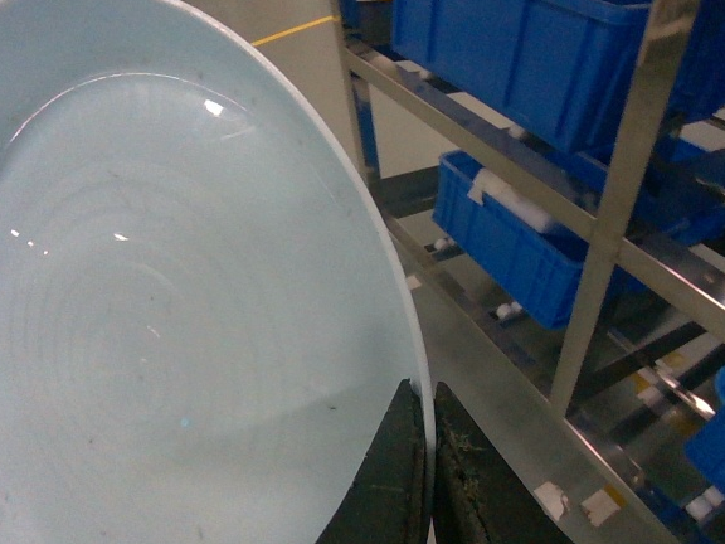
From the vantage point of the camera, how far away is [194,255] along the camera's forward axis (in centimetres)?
12.4

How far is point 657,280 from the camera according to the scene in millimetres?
525

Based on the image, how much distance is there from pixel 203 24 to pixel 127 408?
0.10 m

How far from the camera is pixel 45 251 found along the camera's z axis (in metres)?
0.14

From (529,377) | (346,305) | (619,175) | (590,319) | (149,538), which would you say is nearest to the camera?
(346,305)

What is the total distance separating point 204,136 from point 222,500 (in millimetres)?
89

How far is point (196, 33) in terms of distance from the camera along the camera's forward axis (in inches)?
4.05

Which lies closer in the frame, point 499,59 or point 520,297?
point 499,59

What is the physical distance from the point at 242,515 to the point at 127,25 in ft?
0.38

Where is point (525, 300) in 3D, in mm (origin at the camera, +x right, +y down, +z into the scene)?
(321, 56, 991)

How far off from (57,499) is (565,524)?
1035mm

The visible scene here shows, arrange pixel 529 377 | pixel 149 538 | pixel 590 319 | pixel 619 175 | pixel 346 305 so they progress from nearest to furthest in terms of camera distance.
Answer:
1. pixel 346 305
2. pixel 149 538
3. pixel 619 175
4. pixel 590 319
5. pixel 529 377

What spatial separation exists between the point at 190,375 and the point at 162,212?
41mm

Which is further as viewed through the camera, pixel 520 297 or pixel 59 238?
pixel 520 297

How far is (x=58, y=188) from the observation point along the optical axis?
0.14 meters

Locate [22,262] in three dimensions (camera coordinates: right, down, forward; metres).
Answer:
(-0.097, -0.003, 0.146)

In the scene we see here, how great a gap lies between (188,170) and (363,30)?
938mm

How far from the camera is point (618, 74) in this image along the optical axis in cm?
57.1

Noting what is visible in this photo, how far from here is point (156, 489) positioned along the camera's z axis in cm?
13.5

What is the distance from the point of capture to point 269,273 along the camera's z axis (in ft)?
0.38

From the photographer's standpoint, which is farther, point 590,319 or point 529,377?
point 529,377

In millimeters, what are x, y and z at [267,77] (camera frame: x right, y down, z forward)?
(-18, -36, 96)

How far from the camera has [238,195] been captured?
116 millimetres
